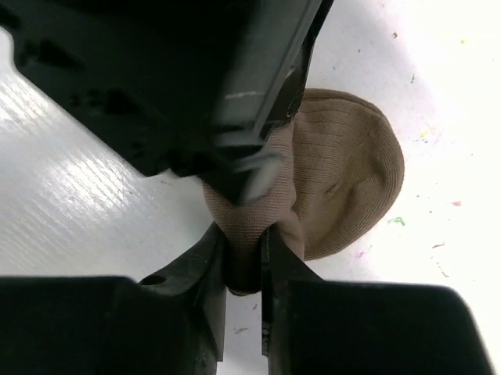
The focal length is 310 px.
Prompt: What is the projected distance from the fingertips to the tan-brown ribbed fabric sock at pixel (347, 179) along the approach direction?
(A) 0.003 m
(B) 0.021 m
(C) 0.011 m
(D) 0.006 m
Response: B

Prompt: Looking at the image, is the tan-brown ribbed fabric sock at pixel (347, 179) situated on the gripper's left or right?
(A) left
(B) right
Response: B

